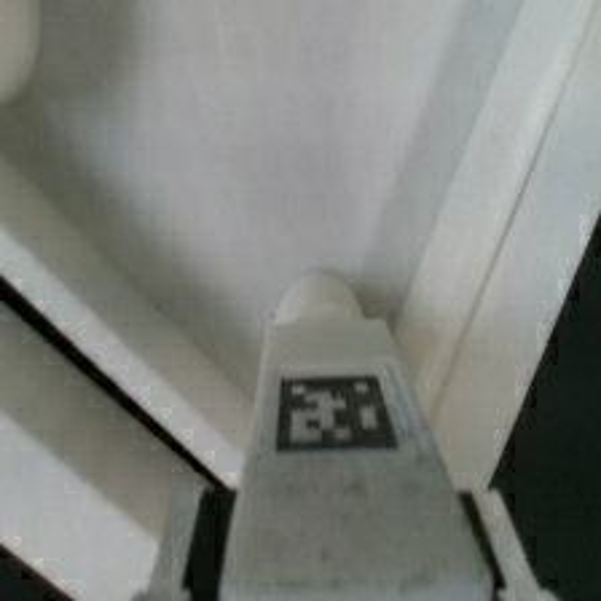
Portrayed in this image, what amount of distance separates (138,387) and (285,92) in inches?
2.57

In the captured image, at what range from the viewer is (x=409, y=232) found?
140 millimetres

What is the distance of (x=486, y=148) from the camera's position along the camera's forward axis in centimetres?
12.5

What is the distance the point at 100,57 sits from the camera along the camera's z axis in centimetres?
12.6

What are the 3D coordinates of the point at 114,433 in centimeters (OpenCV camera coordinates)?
(-5.8, 2.4, 12.9)

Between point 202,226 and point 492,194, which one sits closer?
point 492,194

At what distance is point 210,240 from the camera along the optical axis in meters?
0.136

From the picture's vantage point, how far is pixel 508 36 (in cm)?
13.4

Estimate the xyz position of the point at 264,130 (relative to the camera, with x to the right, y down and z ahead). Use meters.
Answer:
(-0.013, -0.029, 0.133)

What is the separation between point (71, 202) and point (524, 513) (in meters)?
0.168

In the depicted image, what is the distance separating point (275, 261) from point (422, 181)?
0.165 feet

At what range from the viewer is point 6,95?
0.118 meters

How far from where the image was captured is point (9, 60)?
0.375 ft

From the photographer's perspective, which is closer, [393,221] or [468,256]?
[468,256]

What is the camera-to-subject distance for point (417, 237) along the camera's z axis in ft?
0.462

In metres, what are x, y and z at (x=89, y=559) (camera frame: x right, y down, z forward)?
(-0.060, 0.042, 0.120)

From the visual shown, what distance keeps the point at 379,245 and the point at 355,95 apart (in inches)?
1.12

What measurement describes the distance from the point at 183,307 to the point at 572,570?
0.157 metres

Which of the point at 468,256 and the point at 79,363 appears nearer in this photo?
the point at 468,256

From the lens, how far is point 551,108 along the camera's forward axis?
11.1 cm

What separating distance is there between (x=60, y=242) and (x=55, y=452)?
0.033 metres
